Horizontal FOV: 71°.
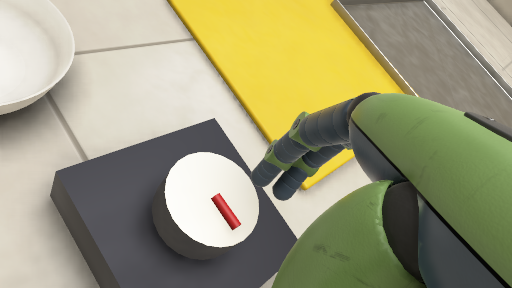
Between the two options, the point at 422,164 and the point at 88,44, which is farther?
the point at 88,44

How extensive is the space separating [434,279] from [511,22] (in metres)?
3.05

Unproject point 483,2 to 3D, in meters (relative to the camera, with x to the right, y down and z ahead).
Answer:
(1.522, -0.946, 2.382)

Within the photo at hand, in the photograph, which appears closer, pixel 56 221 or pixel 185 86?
pixel 56 221

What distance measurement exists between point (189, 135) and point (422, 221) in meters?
0.34

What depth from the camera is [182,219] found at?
286 mm

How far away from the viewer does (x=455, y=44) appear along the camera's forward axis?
1.27 metres

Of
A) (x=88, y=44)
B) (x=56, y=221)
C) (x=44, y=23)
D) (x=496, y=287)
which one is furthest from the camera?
(x=88, y=44)

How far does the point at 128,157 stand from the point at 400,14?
107.2 centimetres

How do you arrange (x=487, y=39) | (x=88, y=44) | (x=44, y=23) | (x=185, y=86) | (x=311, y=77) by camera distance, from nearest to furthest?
(x=44, y=23), (x=88, y=44), (x=185, y=86), (x=311, y=77), (x=487, y=39)

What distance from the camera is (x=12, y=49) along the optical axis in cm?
38.3

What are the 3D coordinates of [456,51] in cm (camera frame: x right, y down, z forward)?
(69.5, -32.0, 123.4)

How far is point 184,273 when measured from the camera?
0.31 metres

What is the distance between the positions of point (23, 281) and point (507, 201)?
0.34 m

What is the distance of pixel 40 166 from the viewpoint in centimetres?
34.2

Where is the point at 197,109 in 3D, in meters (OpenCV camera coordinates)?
(-0.079, -0.047, 0.484)

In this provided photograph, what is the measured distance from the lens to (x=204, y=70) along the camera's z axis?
1.746 feet

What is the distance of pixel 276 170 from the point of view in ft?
0.69

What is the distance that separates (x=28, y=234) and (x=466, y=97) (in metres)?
1.11

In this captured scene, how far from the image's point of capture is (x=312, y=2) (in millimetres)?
832

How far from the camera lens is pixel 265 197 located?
0.40m

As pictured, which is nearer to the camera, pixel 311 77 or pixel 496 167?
pixel 496 167

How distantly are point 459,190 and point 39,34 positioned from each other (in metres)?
0.45
